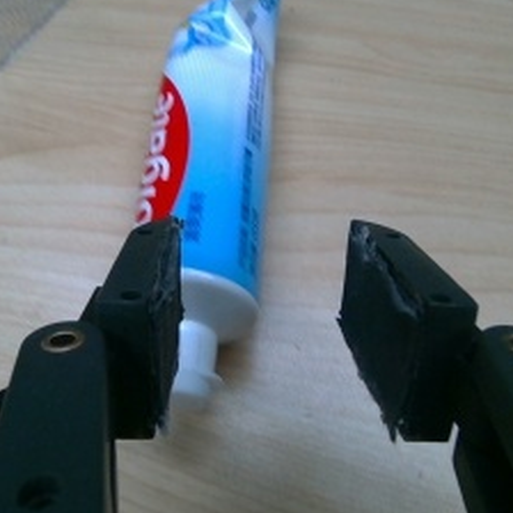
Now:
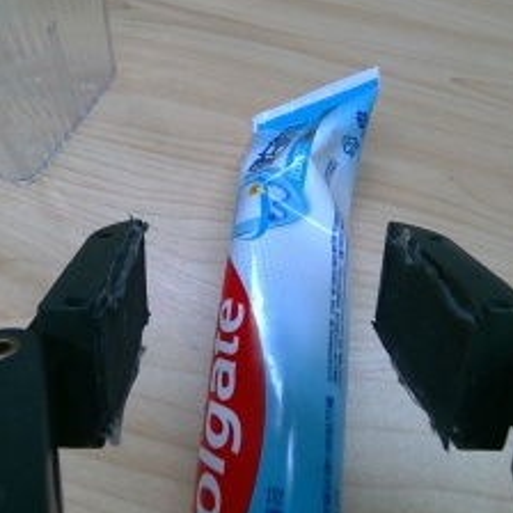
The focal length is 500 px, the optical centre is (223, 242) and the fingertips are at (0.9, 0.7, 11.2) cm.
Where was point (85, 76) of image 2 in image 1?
out of view
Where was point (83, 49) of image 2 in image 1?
out of view
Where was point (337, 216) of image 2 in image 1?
[256, 45]
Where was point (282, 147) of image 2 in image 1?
[208, 5]
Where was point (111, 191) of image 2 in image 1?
[67, 73]
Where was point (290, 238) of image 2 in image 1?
[215, 54]
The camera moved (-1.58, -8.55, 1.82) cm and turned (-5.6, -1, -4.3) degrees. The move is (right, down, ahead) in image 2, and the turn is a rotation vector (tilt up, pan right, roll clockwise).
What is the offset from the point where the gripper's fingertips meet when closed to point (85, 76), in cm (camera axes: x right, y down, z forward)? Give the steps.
In image 1: out of view, so can't triangulate
Depth ≈ 21.2 cm
Right of the camera = (x − centre x) × depth / focal length = (85 − 223) × 21.2 / 500 = -5.9 cm
Down from the camera = (y − centre y) × depth / focal length = (76 − 242) × 21.2 / 500 = -7.0 cm
Offset = (right, down, depth) − fingertips = (-5.9, -7.0, 21.2) − (0.9, 0.7, 11.2) = (-6.8, -7.7, 10.0) cm
Between the fingers? no
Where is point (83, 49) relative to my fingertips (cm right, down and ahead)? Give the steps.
In image 1: out of view, so can't triangulate
Depth ≈ 20.3 cm
Right of the camera = (x − centre x) × depth / focal length = (83 − 223) × 20.3 / 500 = -5.7 cm
Down from the camera = (y − centre y) × depth / focal length = (49 − 242) × 20.3 / 500 = -7.8 cm
Offset = (right, down, depth) − fingertips = (-5.7, -7.8, 20.3) − (0.9, 0.7, 11.2) = (-6.6, -8.5, 9.1) cm
Between the fingers? no
